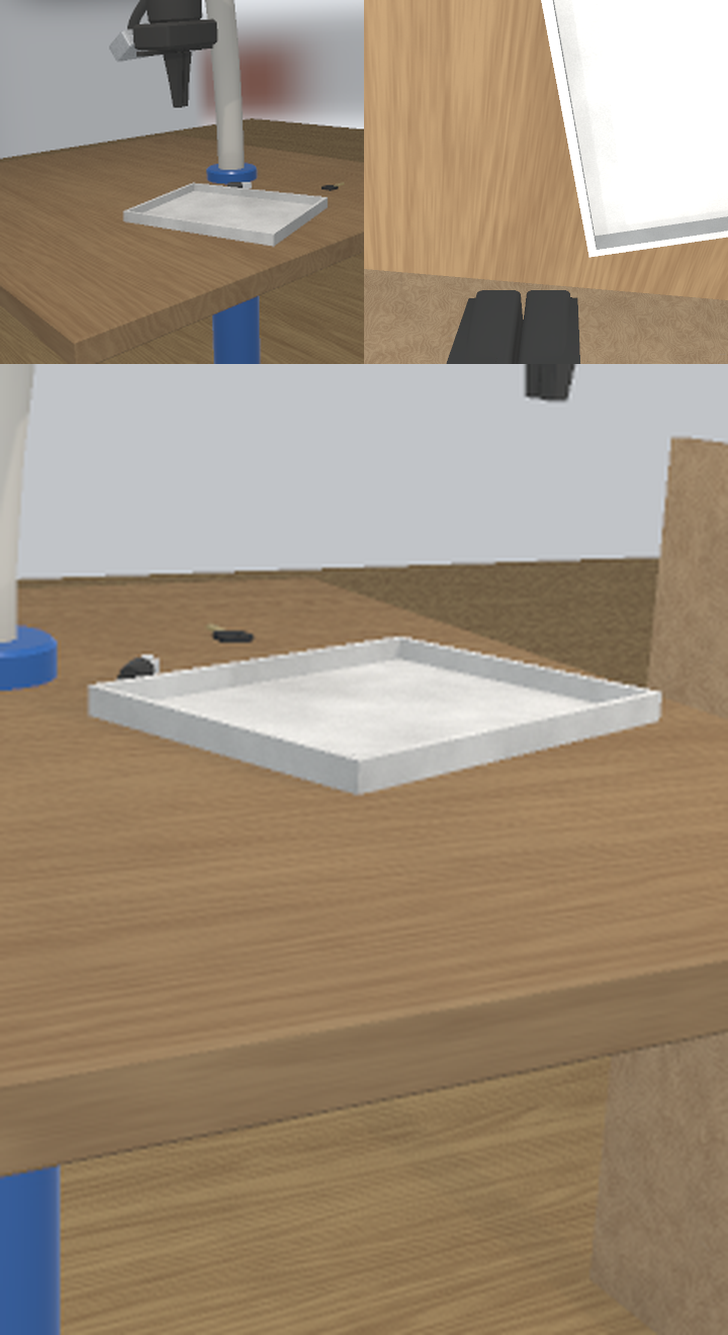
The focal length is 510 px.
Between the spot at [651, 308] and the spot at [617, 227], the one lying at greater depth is the spot at [651, 308].
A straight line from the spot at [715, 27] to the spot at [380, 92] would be 16 centimetres long.
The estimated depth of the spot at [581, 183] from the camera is 26 centimetres.
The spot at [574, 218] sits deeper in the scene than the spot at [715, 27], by 6 centimetres.
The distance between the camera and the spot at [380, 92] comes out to 25 centimetres.
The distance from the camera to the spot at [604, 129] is 25 centimetres.
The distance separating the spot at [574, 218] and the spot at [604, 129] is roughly 6 centimetres.
